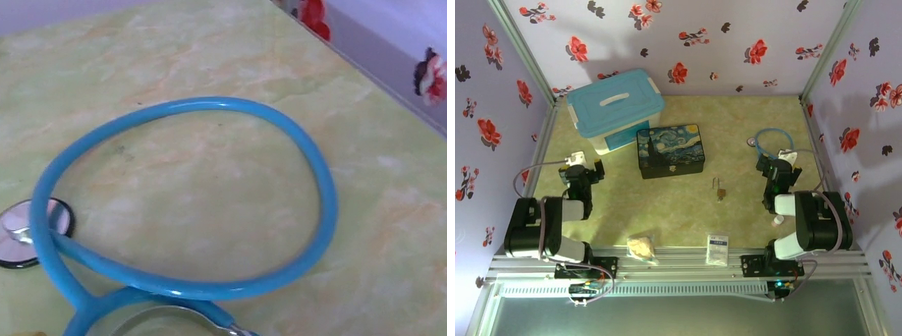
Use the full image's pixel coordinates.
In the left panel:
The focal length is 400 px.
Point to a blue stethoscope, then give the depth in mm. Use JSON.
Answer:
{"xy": [176, 286], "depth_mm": 167}

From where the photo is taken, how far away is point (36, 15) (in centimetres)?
41.6

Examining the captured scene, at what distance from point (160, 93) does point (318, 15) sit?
9.35 inches

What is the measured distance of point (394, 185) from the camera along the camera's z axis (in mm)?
219

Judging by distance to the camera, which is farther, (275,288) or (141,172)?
(141,172)

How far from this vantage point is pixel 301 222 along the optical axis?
206 millimetres

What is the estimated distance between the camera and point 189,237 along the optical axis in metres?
0.205

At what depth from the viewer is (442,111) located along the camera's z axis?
32.1cm

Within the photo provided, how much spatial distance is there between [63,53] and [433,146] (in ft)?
1.006

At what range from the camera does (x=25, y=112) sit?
0.297 m

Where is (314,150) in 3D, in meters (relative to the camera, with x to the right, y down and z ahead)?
(0.055, -0.010, 0.235)

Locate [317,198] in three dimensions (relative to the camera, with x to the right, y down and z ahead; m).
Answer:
(0.052, 0.017, 0.217)

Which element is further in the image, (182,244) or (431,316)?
(182,244)

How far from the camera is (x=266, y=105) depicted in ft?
0.924

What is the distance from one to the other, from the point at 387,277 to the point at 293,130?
0.357ft

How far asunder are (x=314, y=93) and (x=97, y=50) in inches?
7.74

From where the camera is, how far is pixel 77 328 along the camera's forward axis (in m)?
0.160

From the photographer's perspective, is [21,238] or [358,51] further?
[358,51]
